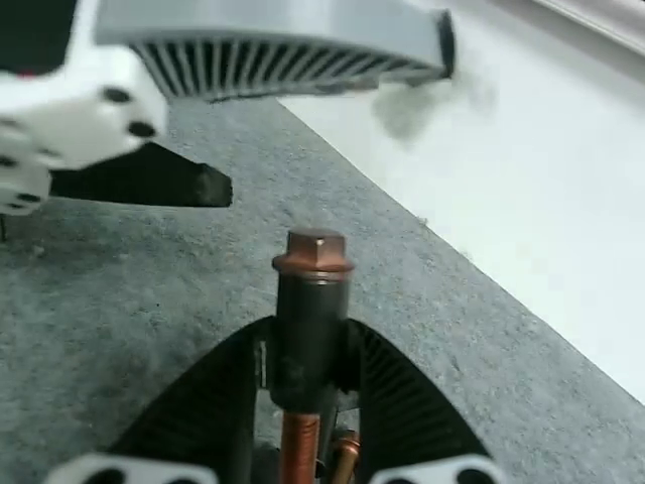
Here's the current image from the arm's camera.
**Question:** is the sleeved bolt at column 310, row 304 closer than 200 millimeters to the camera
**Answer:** Yes.

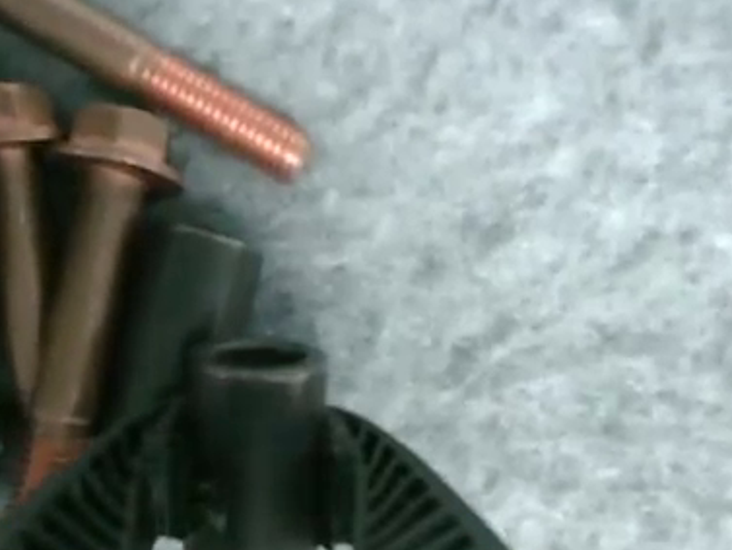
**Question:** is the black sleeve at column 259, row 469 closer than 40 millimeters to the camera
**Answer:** No.

